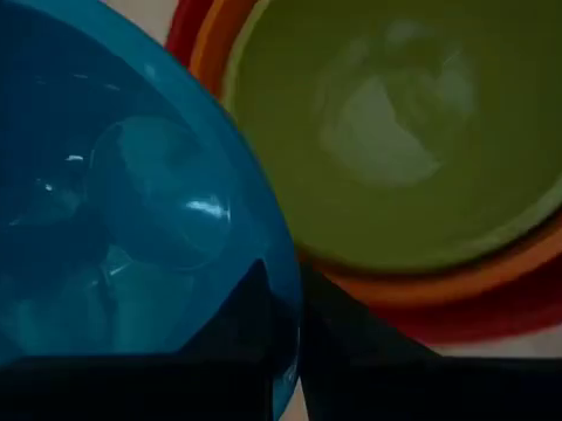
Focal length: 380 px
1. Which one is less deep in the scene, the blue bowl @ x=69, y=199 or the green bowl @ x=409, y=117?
the blue bowl
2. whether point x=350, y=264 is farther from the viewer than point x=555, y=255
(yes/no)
yes
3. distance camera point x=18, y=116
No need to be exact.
roughly 13 cm
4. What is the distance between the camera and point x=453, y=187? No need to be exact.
roughly 21 cm
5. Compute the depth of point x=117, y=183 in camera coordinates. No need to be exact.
roughly 14 cm
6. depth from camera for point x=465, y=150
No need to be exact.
roughly 21 cm
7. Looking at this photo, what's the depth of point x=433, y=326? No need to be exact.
roughly 17 cm
